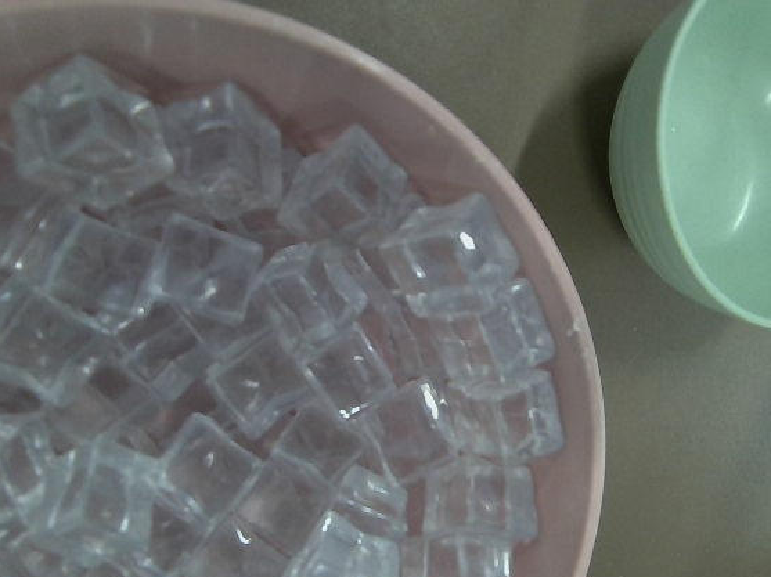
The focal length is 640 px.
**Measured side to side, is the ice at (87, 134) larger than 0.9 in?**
yes

